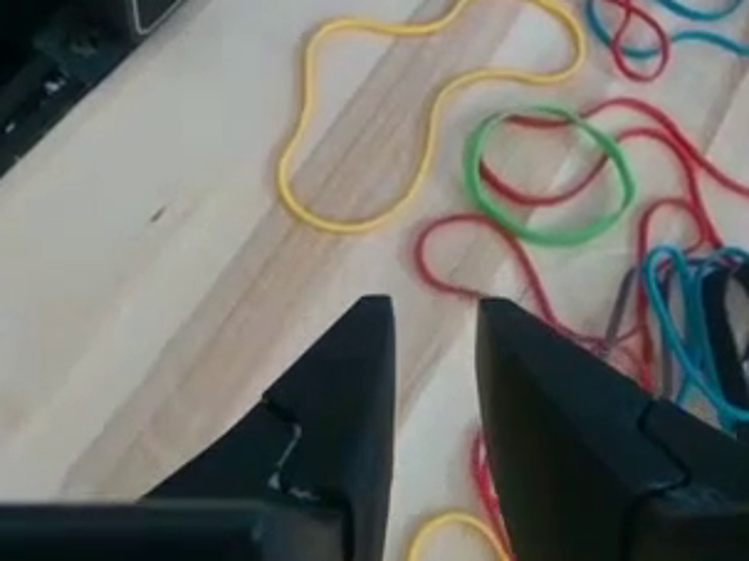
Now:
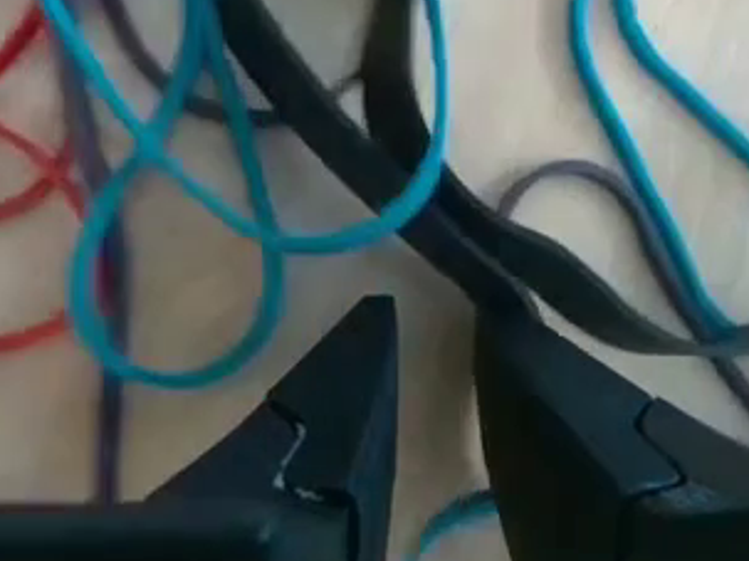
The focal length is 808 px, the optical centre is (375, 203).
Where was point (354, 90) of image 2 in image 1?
[747, 361]
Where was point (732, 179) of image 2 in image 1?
out of view
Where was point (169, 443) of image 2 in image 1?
hidden
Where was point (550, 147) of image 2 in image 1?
out of view
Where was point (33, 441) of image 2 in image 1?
hidden
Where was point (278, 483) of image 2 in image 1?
on the gripper
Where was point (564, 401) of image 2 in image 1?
on the gripper
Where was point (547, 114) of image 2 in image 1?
out of view
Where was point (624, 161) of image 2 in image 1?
out of view
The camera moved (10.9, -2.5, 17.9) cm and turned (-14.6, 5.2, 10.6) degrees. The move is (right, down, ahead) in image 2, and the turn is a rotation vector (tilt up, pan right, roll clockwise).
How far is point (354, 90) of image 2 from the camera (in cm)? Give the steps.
In image 1: (747, 361)
Lens distortion: small
Corrected for the turn = (747, 361) rotated by (14.6, -5.2, -10.6) degrees = (662, 91)
Shift in x = 662 - 354 = 308 px
Pixels from centre = 662 - 375 = 287 px
Depth = (focal length * move right - pixels from centre * move ahead) / shift = (808 * 10.9 - 287 * 17.9) / 308 = (8807.2 - 5137.3) / 308 = 3669.9 / 308 = 11.9 cm
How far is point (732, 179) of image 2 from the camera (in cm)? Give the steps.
In image 1: out of view, so can't triangulate
Estimated depth ≈ 13.6 cm
